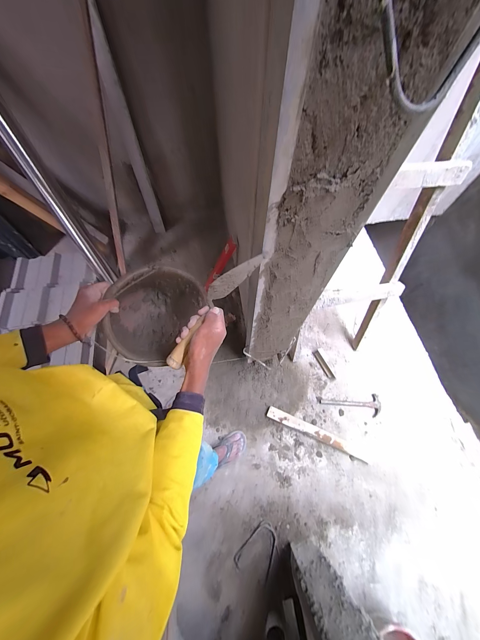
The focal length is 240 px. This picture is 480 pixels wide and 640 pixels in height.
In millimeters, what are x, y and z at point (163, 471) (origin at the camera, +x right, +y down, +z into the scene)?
(-108, 213, 333)

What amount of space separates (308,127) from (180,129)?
6.024ft

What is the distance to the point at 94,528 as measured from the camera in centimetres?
22.3

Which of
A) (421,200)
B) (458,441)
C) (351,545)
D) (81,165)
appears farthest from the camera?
(81,165)

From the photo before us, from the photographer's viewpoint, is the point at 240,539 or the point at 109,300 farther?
the point at 240,539

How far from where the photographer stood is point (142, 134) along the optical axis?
67.00 inches

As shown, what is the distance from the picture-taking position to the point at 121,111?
115.0 centimetres

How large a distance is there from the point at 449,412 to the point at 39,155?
252.1cm

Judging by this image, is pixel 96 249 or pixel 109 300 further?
pixel 96 249

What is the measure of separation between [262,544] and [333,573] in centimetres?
35.1

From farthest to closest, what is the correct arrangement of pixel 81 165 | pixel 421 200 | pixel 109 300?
pixel 81 165 > pixel 421 200 > pixel 109 300

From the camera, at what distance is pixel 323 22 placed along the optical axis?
0.676 ft

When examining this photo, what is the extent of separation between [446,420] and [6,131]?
2499 mm

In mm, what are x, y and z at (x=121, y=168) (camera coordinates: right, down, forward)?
(-712, -910, 1421)

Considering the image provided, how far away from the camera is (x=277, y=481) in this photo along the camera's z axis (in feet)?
3.65

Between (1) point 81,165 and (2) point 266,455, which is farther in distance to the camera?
(1) point 81,165

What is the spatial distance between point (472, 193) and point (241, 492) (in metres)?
2.74

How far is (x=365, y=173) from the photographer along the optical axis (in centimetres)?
34.4

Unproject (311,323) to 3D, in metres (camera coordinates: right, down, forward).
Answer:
(0.438, 0.022, 1.449)

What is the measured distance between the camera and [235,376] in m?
1.33

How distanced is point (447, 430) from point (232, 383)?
1.14 meters

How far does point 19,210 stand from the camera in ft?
4.86

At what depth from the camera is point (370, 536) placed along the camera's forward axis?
1.02m
